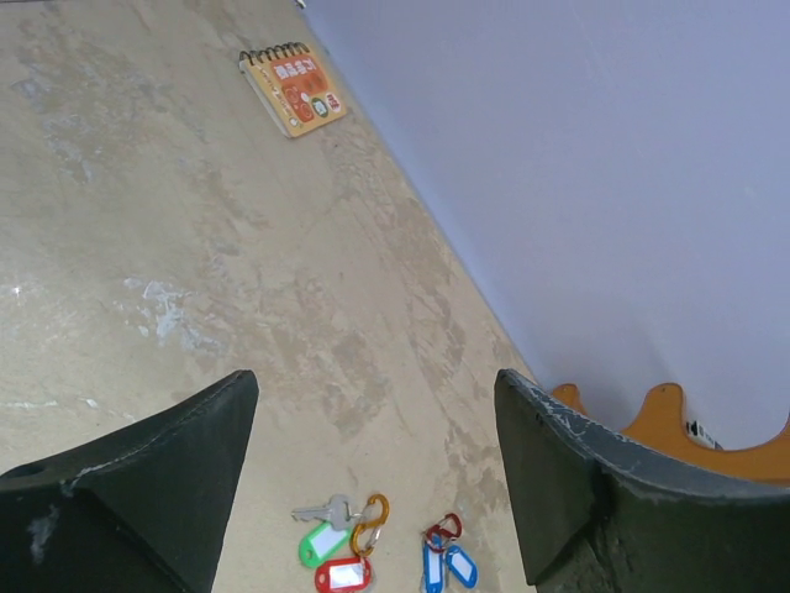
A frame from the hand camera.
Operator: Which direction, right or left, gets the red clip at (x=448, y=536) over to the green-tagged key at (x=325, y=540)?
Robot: Left.
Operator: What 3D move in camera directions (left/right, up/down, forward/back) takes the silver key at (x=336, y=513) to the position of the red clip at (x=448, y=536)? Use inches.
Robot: 3.7 in right / 2.2 in down / 2.9 in forward.
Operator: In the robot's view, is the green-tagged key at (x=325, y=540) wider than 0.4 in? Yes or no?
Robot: Yes.
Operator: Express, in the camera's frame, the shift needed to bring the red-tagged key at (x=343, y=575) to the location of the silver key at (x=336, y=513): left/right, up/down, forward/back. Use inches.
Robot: 0.3 in left / 1.6 in up / 0.5 in forward.
